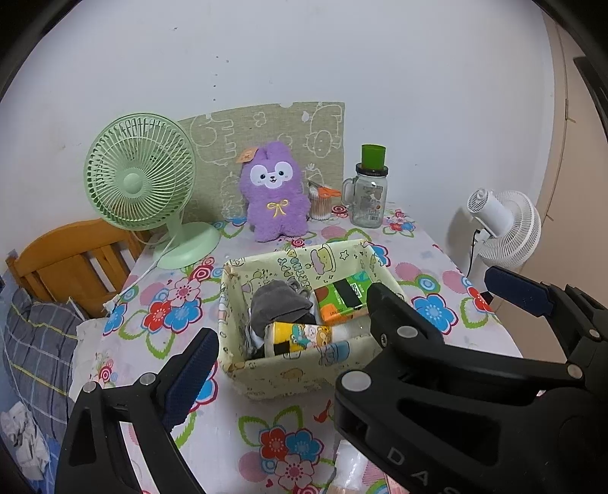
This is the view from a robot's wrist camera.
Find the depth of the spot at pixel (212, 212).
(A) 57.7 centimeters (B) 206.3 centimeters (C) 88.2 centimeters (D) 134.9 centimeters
(A)

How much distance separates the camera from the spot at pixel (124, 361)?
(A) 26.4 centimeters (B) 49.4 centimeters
(A)

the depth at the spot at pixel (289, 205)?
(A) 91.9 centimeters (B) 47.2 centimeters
(B)

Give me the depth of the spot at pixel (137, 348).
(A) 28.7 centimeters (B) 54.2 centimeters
(A)

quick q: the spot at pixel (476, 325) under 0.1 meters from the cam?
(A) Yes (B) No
(B)

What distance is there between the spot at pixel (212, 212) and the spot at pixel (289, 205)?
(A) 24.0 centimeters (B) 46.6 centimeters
(A)

